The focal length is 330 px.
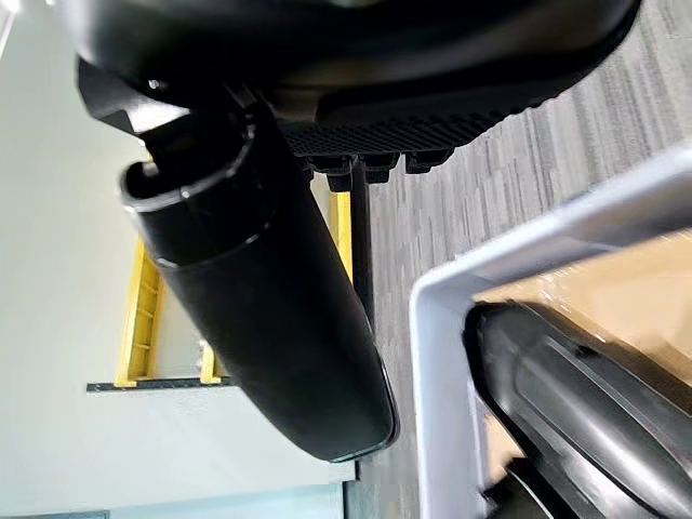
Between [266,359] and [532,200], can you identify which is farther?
[532,200]

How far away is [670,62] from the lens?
577mm

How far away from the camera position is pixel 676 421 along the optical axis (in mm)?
208

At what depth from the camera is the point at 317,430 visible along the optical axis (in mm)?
82

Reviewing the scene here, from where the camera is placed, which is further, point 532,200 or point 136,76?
point 532,200

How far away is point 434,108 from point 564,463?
0.315m

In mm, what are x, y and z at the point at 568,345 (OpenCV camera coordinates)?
(193, 66, 284)

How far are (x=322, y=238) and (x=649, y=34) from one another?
36.21 inches

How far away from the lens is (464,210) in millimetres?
1176

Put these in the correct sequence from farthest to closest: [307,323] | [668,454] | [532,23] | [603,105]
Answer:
[603,105] > [668,454] > [307,323] > [532,23]

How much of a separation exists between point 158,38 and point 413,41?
0.109 ft

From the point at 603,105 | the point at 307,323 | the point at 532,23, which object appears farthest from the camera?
the point at 603,105

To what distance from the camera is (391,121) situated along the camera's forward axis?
6.2cm

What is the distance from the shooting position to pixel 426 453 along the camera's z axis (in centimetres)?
42.9

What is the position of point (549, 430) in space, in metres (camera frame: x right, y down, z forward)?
(0.172, 0.135, 0.274)

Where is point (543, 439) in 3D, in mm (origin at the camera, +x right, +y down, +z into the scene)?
(169, 145, 278)

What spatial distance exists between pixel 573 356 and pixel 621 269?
80 millimetres

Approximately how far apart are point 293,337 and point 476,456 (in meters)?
0.464

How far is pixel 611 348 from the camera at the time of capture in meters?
0.260

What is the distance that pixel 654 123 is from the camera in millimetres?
604

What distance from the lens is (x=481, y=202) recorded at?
1089mm

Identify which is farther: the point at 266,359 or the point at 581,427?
the point at 581,427

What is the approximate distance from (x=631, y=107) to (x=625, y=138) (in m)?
0.060
